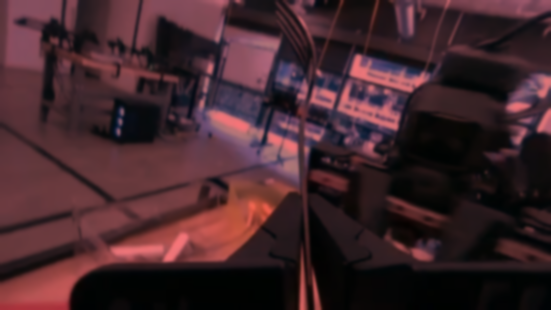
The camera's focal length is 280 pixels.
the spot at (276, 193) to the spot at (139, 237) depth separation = 28.6 cm
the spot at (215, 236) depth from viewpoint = 59.5 cm
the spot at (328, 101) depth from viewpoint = 460.2 cm
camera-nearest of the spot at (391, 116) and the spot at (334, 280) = the spot at (334, 280)
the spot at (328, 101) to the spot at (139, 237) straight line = 436.1 cm
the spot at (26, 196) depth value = 186.1 cm
